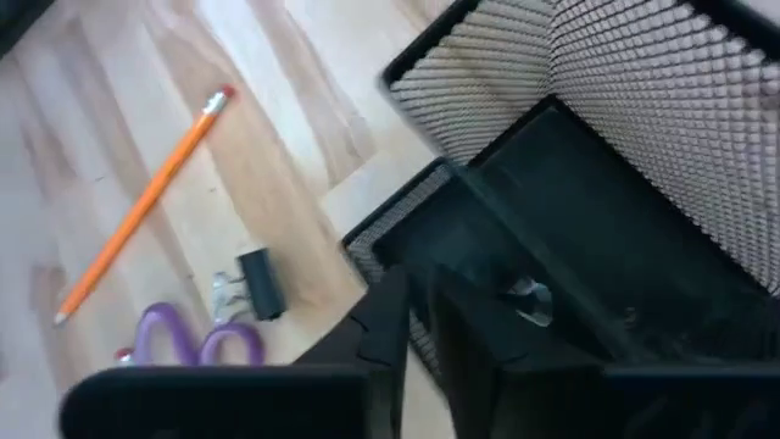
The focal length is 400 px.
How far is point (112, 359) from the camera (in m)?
0.237
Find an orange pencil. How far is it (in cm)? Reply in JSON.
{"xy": [190, 139], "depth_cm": 23.8}
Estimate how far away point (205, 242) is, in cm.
22.7
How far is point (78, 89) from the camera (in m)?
0.284
